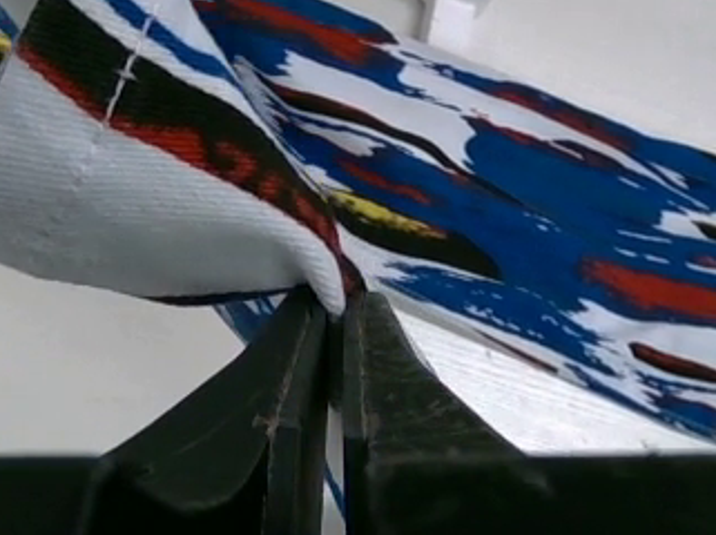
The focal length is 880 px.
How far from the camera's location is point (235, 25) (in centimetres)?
50.2

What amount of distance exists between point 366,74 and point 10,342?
0.247 meters

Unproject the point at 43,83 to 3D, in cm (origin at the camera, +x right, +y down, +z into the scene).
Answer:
(-4.5, -2.6, 12.4)

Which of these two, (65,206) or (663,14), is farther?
(663,14)

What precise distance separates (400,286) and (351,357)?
0.376 metres

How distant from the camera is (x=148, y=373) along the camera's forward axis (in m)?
0.449

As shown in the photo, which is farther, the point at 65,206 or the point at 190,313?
the point at 190,313

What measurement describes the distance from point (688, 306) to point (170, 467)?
19.69 inches

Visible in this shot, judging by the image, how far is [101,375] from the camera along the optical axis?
44.2 centimetres

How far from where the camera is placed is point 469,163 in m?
0.522

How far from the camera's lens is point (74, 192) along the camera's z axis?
129 millimetres

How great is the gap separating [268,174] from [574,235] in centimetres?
41.3

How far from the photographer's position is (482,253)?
1.653 feet

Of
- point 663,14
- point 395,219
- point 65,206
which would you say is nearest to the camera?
point 65,206

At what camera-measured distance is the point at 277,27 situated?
1.648 ft

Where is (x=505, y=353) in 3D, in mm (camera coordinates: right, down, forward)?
(83, 48, 496)

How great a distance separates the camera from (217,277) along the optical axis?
0.144 m

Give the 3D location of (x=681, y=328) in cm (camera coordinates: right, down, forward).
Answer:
(19.3, 3.6, 52.1)

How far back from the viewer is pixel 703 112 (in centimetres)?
61.1

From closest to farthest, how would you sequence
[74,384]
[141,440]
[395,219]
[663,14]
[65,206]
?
[141,440], [65,206], [74,384], [395,219], [663,14]

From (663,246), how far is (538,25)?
0.179m

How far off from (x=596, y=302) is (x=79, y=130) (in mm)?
427

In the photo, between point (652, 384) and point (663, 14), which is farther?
point (663, 14)
